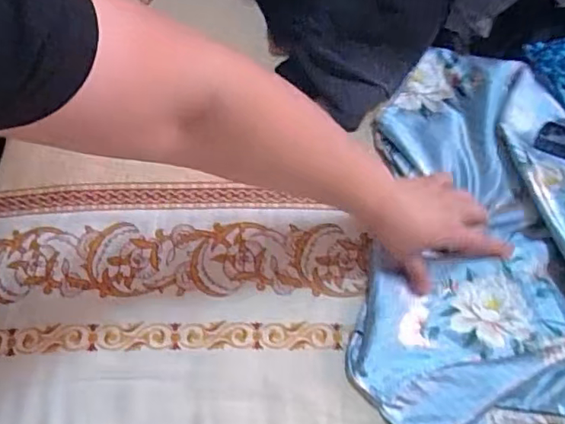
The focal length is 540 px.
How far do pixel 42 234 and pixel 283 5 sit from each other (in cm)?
36.8

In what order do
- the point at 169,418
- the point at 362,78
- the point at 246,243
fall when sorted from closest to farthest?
1. the point at 169,418
2. the point at 246,243
3. the point at 362,78

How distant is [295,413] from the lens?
0.484 m

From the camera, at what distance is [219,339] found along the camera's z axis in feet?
1.637

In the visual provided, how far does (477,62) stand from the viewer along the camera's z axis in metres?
0.607

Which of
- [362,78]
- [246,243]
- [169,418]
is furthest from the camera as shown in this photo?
[362,78]

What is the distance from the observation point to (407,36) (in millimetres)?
601

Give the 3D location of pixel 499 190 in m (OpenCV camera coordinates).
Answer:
(0.223, -0.021, 0.557)

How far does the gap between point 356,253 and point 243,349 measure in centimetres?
14.6

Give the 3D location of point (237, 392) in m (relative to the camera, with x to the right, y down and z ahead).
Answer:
(-0.042, 0.166, 0.487)

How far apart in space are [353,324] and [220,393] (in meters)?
0.141

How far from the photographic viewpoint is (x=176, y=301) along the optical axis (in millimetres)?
508

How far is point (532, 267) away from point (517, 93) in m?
0.189

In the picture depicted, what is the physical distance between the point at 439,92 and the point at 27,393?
20.28 inches

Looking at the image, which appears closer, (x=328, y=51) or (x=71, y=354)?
(x=71, y=354)

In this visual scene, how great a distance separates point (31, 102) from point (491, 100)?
495mm

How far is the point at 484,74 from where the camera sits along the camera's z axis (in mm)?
602

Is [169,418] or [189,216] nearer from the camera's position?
[169,418]

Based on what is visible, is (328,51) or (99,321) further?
(328,51)

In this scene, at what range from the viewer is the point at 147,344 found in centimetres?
49.4

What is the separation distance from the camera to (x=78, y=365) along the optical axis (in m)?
0.484

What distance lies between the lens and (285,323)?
508mm

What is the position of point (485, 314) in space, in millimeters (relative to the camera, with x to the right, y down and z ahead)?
(197, 99, 518)
